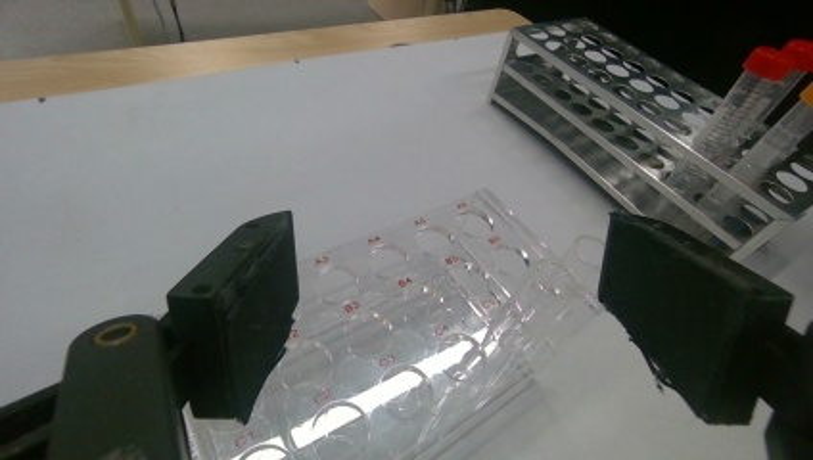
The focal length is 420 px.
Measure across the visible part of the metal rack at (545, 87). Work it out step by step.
Actual size ≈ 24.3 cm
Edge pixels: (504, 52), (788, 222)
Size in the image = √((788 − 504)² + (222 − 52)²) = 331 px
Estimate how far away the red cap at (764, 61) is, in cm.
22.1
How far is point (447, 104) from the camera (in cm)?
39.2
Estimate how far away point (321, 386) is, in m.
0.138
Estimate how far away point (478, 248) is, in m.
0.184
